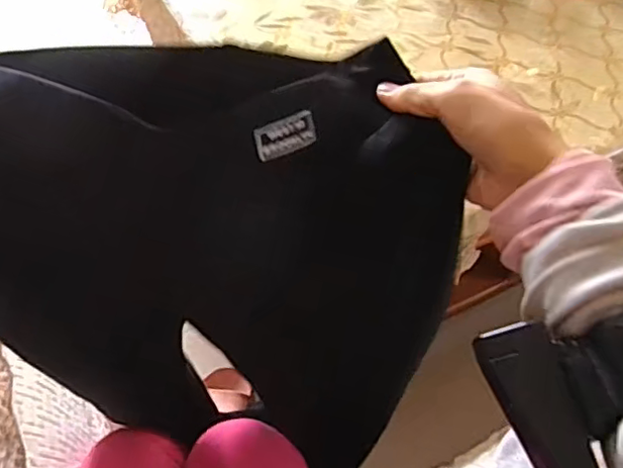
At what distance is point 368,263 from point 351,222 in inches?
1.70

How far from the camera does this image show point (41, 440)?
0.576 metres

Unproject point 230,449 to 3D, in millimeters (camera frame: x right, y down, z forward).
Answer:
(-70, 183, 527)

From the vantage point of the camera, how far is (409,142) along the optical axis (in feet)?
1.818

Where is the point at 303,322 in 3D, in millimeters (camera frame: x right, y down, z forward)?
(-9, 92, 636)

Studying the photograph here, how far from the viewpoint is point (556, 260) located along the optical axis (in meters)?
0.288

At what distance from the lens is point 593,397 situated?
27.2 cm

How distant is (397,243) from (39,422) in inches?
15.26

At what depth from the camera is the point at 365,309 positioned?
608 millimetres

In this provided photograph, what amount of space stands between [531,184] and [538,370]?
8.9cm

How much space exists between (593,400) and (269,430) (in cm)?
35.2

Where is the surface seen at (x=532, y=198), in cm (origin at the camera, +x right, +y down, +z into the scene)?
(11.0, -1.8, 30.2)

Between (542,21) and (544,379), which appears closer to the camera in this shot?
(544,379)

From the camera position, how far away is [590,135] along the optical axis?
0.798 m

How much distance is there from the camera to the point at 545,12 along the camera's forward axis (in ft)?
3.268

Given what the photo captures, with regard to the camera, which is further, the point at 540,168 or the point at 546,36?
the point at 546,36

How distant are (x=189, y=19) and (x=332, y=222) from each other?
18.97 inches

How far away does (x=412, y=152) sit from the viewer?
0.555 metres

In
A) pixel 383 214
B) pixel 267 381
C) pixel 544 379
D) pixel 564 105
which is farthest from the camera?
pixel 564 105

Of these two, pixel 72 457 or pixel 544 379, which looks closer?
pixel 544 379

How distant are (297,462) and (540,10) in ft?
2.718

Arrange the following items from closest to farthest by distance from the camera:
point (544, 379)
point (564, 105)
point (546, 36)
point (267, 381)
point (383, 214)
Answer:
point (544, 379) → point (383, 214) → point (267, 381) → point (564, 105) → point (546, 36)

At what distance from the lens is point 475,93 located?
324 millimetres
